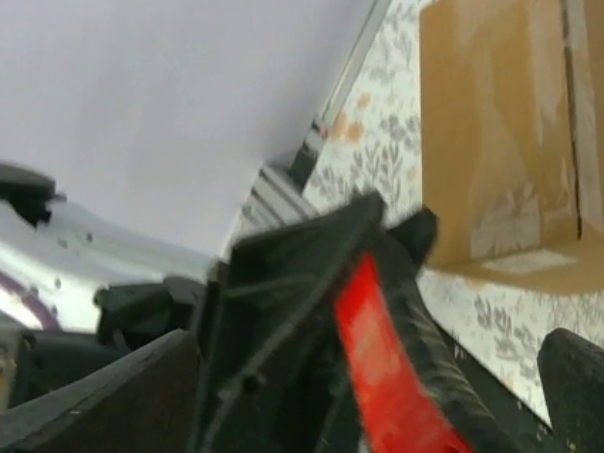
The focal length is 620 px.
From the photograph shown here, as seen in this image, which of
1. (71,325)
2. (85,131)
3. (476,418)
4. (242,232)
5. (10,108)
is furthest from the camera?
(242,232)

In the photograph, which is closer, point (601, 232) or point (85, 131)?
point (601, 232)

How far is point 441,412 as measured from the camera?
150 millimetres

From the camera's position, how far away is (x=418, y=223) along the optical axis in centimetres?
21.4

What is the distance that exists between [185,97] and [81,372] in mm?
552

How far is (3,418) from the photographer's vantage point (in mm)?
93

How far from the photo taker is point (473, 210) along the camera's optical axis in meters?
0.373

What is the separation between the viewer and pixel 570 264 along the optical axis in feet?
1.185

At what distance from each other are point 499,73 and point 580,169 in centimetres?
8.8

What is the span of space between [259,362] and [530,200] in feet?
0.648

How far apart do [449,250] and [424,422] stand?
0.239 m

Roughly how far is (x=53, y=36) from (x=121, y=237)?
11.10 inches

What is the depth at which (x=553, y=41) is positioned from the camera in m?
0.350

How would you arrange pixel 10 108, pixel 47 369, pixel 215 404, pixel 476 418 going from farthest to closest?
pixel 10 108
pixel 47 369
pixel 215 404
pixel 476 418

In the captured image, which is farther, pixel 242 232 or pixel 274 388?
pixel 242 232

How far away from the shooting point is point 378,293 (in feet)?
0.641

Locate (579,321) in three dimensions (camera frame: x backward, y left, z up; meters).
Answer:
(-0.464, -0.221, -0.075)

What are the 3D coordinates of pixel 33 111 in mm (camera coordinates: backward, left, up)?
(-724, 294, 126)

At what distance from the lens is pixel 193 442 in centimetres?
22.4

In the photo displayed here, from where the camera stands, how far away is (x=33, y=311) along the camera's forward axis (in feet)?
1.392

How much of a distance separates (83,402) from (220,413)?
0.133 m

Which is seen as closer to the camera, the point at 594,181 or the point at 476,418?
the point at 476,418

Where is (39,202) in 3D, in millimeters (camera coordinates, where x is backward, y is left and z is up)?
(-541, 217, 19)
